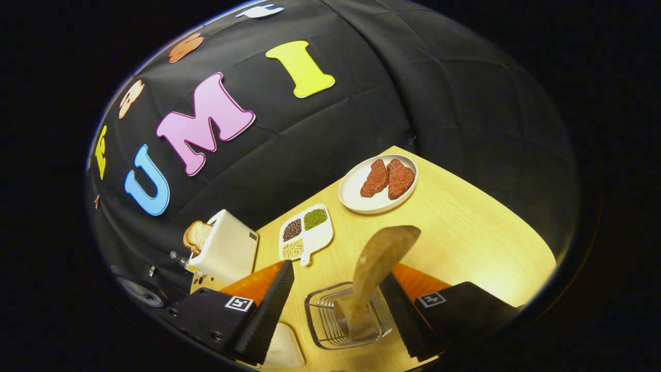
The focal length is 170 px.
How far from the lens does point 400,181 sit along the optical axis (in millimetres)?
344

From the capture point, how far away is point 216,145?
0.464m

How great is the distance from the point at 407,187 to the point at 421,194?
39 millimetres

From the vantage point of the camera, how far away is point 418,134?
69.8cm

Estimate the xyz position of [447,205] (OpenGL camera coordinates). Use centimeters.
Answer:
(22.3, -3.5, -26.3)

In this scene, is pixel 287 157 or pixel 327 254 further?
pixel 287 157

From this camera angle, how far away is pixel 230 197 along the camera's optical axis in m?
0.558

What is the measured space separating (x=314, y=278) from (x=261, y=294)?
24.5 centimetres

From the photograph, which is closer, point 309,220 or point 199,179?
point 309,220

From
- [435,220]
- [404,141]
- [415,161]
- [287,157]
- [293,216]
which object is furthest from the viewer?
[404,141]

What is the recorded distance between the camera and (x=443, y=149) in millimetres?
647

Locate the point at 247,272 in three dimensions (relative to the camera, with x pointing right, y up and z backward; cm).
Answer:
(-23.1, -25.2, -35.4)

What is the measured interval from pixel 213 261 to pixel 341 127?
25.50 inches

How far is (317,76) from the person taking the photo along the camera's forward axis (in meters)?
0.478

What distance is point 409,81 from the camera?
50.4cm

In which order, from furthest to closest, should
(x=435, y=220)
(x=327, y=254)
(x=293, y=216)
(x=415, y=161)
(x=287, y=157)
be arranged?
(x=287, y=157), (x=293, y=216), (x=415, y=161), (x=327, y=254), (x=435, y=220)

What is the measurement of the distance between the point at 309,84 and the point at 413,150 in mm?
611

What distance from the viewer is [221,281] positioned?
323 mm

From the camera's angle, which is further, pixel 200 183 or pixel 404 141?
pixel 404 141

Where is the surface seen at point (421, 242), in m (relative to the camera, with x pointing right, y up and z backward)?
(0.153, -0.102, -0.242)

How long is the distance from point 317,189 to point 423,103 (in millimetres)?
642

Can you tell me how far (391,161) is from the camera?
413 millimetres

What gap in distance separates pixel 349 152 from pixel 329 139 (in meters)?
0.108
